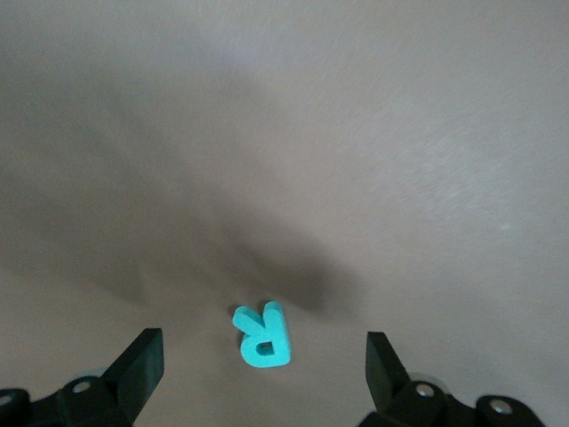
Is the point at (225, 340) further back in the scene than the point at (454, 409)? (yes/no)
Yes.
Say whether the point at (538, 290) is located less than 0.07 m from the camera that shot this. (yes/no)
No.
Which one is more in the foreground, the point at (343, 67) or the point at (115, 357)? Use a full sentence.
Comparing how far the point at (343, 67) and the point at (115, 357) are from the camera, the nearer is the point at (343, 67).
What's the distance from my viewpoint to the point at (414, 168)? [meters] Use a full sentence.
From the viewpoint of this photo, the point at (414, 168) is 0.162 m away.
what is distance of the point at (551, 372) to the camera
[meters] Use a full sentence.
Looking through the camera, the point at (551, 372) is about 0.184 m away.
